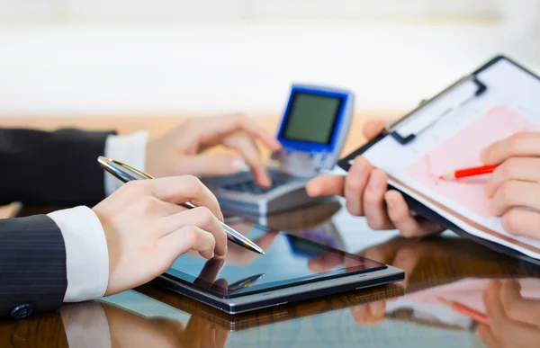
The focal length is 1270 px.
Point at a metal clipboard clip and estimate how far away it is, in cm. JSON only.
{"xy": [436, 109], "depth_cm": 110.6}
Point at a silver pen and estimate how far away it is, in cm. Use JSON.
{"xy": [140, 175], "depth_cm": 98.5}
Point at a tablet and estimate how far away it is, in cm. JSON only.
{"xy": [272, 272], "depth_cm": 90.3}
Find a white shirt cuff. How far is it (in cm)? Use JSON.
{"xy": [84, 254], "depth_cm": 86.7}
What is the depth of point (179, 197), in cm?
93.1
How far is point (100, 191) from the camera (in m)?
1.237
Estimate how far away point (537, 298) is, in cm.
88.6
